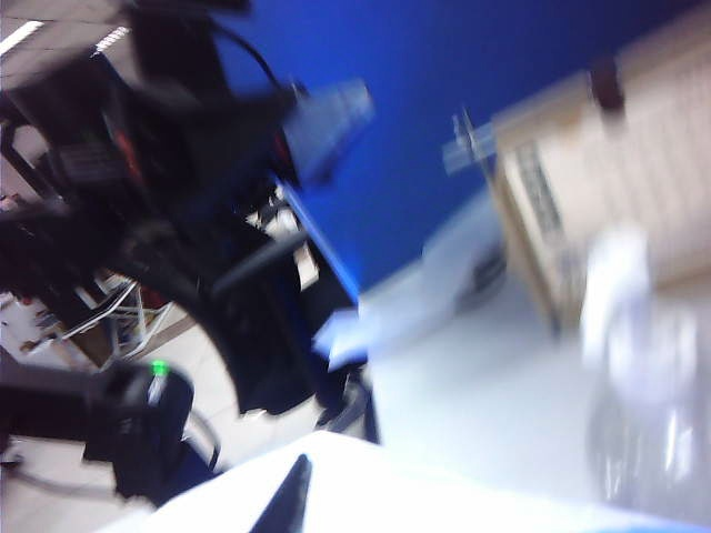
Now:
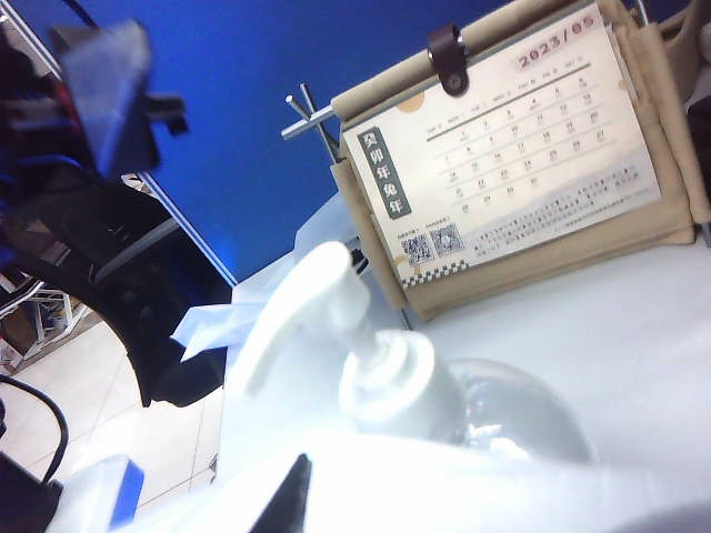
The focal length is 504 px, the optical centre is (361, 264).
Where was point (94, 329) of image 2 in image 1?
[165, 346]
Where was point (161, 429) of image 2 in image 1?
[237, 441]
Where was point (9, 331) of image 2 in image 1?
[88, 345]
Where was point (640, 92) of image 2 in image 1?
out of view
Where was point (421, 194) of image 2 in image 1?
[573, 209]
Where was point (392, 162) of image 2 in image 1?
[546, 179]
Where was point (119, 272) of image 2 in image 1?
[227, 286]
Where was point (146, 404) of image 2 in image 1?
[243, 412]
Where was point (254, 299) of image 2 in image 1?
[381, 307]
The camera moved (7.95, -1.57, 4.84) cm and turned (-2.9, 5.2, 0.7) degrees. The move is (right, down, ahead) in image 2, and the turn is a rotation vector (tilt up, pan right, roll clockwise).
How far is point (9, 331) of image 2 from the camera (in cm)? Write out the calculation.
Match in image 1: (88, 345)
Lens distortion: small
Without the rotation = (88, 345) rotated by (2.9, -5.2, -0.7) degrees = (29, 327)
Parallax in x = 29 − 9 = 20 px
Pixels from centre = 29 − 361 = -332 px
Depth = (focal length × move right − pixels from centre × move ahead) ÷ parallax = (504 × 7.95 − (-332) × 4.84) ÷ 20 = (4006.8 − (-1606.88)) ÷ 20 = 5613.68 ÷ 20 = 280.7 cm
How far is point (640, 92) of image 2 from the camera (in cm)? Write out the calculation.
Match in image 1: out of view, so can't triangulate
Depth by eye ≈ 26.7 cm
